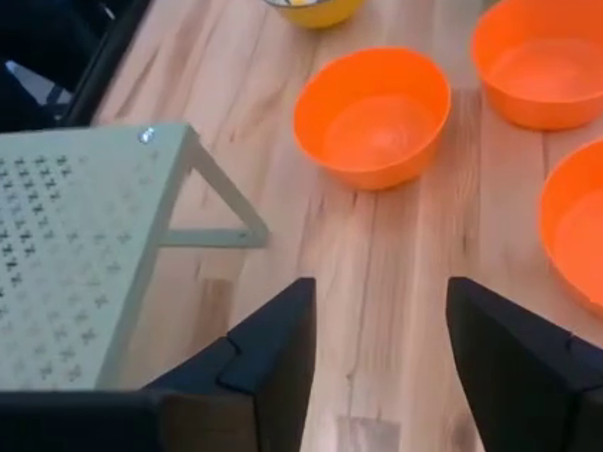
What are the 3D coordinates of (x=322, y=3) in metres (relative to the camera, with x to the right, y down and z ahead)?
(0.020, -0.198, 0.408)

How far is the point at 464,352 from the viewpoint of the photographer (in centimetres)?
9.2

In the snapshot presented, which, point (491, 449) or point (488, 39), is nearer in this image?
point (491, 449)

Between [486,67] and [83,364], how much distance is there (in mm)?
327

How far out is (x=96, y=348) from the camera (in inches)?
8.06

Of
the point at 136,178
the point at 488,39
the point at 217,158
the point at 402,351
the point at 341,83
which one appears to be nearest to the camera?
the point at 136,178

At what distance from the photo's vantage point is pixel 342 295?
0.324 metres

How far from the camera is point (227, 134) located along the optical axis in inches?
17.28

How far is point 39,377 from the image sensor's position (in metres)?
0.208

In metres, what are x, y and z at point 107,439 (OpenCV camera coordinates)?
(-0.015, 0.017, 0.038)

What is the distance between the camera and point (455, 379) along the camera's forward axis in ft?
0.897

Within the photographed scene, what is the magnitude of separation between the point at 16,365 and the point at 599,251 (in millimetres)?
322

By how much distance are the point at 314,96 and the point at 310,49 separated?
111 millimetres

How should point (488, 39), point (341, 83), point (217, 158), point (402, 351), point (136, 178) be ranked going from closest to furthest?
1. point (136, 178)
2. point (402, 351)
3. point (488, 39)
4. point (341, 83)
5. point (217, 158)

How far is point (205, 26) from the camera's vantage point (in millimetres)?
535

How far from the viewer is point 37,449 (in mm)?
39

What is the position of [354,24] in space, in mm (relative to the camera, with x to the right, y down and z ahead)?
(53, -200, 454)

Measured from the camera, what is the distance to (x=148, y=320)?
37.0cm

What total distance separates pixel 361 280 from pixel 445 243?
0.064 meters

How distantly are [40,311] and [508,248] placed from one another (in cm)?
27.1

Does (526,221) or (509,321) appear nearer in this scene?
(509,321)

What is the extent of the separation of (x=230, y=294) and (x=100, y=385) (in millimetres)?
160

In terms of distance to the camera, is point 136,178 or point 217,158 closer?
point 136,178
